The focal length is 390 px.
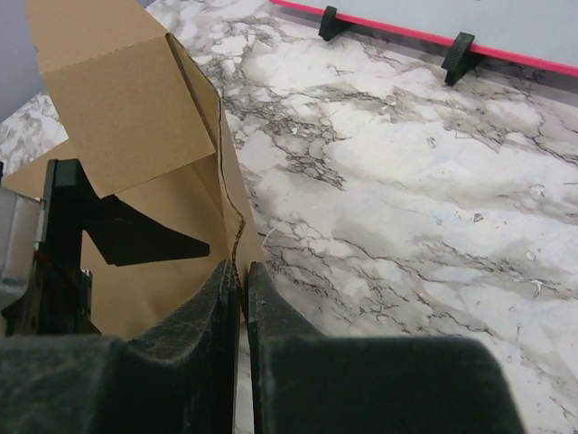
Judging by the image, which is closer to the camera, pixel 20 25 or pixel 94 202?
pixel 94 202

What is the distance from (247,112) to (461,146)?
0.218 m

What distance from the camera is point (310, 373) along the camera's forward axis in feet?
0.102

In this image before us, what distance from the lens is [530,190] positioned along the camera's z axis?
0.948 feet

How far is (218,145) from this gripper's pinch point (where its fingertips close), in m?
0.057

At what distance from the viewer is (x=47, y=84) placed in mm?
155

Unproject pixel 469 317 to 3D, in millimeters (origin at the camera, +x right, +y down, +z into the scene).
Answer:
(113, 64, 255)

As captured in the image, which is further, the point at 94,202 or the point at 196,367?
the point at 94,202

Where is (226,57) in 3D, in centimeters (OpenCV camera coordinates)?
(-8.1, -20.5, 49.8)

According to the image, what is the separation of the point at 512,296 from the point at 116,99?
0.253 meters

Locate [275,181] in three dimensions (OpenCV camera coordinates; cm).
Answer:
(-1.3, -3.3, 36.3)

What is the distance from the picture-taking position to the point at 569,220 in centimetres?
27.0

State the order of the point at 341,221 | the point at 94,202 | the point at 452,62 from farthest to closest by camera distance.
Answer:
the point at 452,62
the point at 341,221
the point at 94,202

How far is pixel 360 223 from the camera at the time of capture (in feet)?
1.028

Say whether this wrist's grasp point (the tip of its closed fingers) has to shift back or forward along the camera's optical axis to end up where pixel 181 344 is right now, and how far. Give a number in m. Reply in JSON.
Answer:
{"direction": "back", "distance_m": 0.078}

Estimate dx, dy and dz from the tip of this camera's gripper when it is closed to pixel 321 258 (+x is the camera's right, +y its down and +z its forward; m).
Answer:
(0.042, 0.012, 0.159)

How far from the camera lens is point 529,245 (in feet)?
0.882

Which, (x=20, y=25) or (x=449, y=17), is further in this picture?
(x=20, y=25)

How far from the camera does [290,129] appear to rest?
1.290 feet

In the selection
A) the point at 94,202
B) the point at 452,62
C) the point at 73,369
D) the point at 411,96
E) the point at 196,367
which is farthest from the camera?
the point at 411,96

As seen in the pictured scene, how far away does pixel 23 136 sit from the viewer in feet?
1.822

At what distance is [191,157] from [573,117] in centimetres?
29.6

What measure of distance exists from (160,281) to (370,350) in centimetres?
32.6

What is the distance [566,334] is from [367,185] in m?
0.164

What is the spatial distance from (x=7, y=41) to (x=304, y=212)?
23.87 inches

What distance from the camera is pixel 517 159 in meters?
0.305

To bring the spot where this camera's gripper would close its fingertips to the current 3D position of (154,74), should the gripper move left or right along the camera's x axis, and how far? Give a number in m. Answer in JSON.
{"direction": "left", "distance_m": 0.042}
